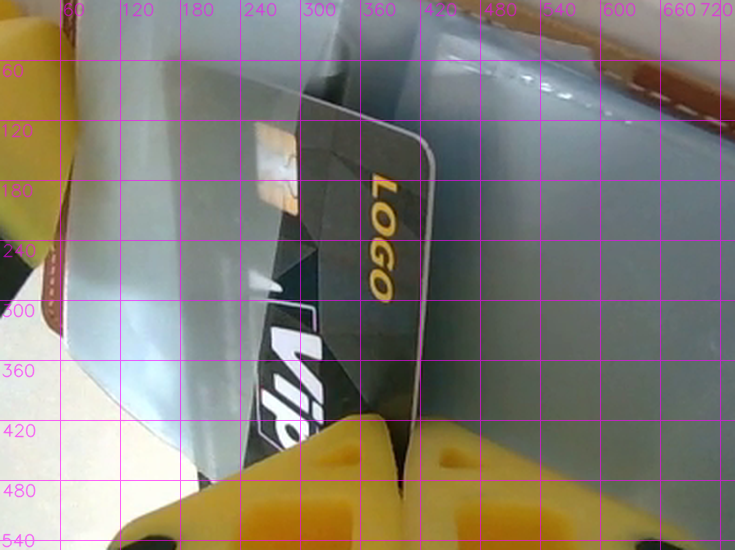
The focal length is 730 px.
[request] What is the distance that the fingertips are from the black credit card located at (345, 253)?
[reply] 2.7 cm
